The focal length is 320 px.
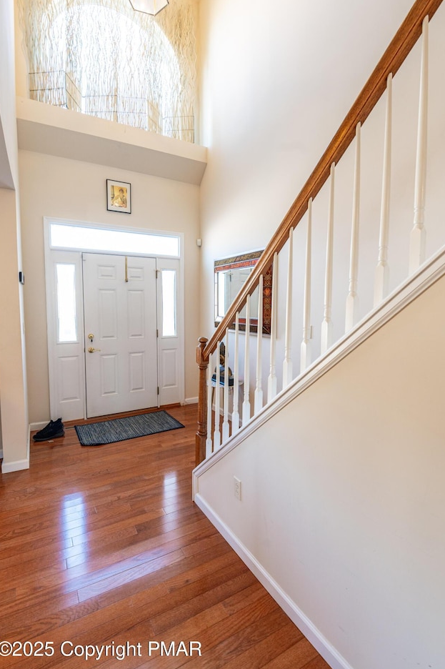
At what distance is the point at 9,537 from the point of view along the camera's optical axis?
2030mm

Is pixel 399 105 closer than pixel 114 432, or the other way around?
pixel 399 105

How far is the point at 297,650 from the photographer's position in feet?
4.43

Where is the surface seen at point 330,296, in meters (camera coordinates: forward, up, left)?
(1.25, 0.15, -0.42)

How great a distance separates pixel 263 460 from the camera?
1.62 metres

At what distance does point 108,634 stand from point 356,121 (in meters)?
2.34

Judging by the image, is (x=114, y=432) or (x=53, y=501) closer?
(x=53, y=501)

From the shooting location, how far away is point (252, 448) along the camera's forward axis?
1.71 m

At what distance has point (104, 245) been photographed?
396cm

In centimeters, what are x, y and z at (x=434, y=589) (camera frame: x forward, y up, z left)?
(92, -75, -62)

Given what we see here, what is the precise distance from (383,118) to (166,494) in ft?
10.00

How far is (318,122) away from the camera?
2.55 meters

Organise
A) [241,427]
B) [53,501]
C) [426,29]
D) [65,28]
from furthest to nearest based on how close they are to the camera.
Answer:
[65,28]
[53,501]
[241,427]
[426,29]

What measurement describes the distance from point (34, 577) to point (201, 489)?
1.06 m

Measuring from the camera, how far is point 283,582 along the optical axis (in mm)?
1528

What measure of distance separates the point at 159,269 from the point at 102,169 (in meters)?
1.34

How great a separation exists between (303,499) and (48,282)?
11.5 ft

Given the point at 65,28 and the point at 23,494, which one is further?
the point at 65,28

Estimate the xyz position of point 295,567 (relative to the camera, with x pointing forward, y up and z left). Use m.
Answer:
(1.45, -1.07, -0.33)

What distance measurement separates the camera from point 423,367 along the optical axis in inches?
36.6

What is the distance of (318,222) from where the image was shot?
8.21ft

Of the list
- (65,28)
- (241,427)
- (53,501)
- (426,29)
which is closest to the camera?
(426,29)

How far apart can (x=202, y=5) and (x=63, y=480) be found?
573cm
